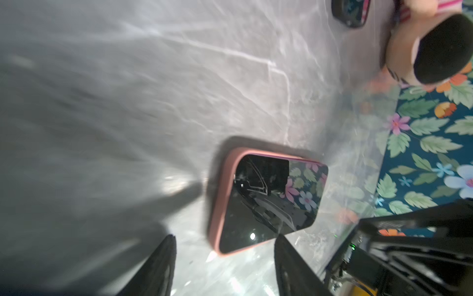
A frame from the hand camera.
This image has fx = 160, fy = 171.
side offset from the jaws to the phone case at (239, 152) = Right: 0.3 in
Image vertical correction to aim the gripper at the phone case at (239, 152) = Up
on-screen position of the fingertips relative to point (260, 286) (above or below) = Above
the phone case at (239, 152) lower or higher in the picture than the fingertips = Higher
